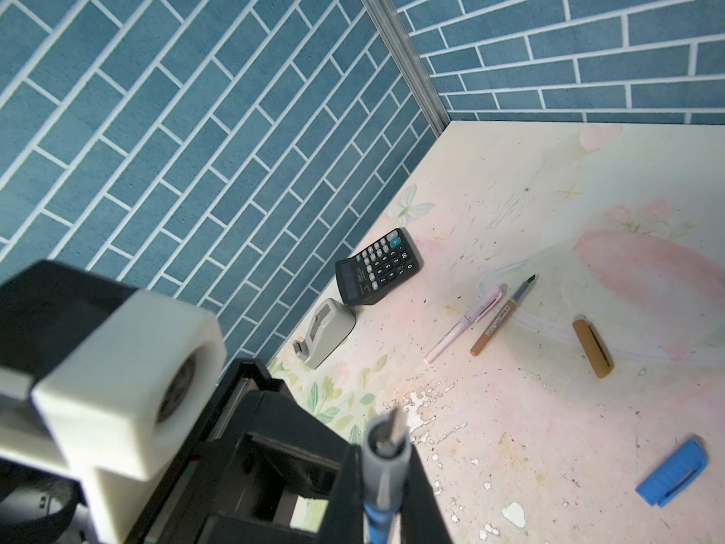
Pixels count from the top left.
Operator: from the fingertips, is the blue pen cap under 10 centimeters away
Return JSON.
Robot: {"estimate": false}
Operator: Fingertips to the pale pink pen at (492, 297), what's the distance, in centimetres? Round it. Return JSON.
Robot: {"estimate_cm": 35}
